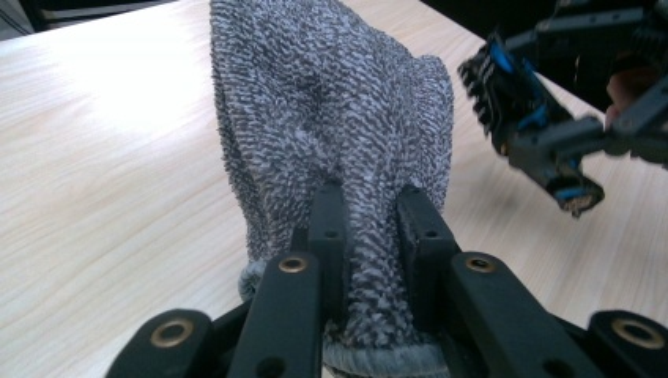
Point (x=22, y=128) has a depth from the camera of 24.3 cm.
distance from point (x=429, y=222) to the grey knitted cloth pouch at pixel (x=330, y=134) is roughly 4.1 cm
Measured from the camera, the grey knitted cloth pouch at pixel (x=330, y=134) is 10.3 cm away.
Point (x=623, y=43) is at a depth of 18.7 cm.
